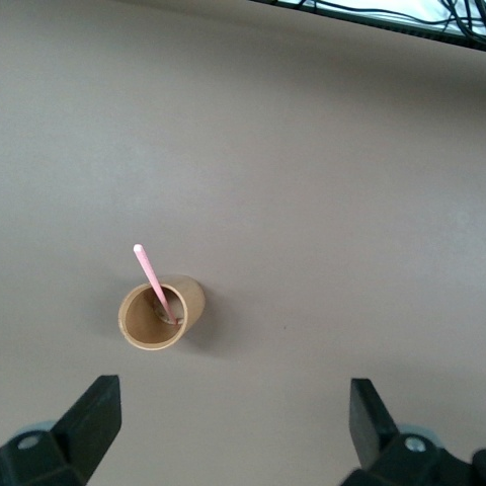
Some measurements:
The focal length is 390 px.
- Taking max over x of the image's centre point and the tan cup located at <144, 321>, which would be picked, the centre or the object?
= the centre
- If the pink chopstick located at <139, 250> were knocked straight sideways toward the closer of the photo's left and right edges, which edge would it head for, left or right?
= left
